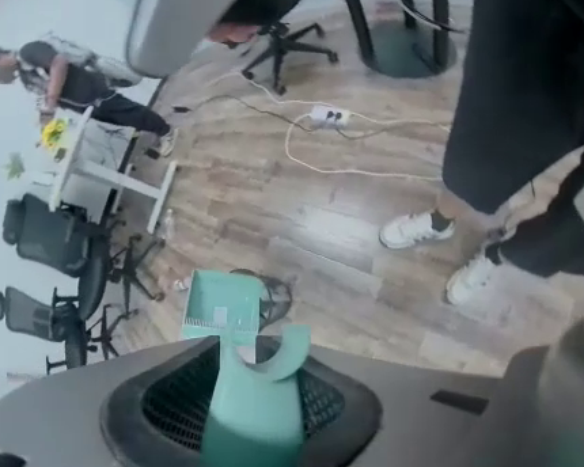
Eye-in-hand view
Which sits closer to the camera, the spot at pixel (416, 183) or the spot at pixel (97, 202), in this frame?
the spot at pixel (416, 183)

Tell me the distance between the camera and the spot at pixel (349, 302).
roughly 79.4 cm

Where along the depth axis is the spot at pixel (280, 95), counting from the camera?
roughly 114.8 cm

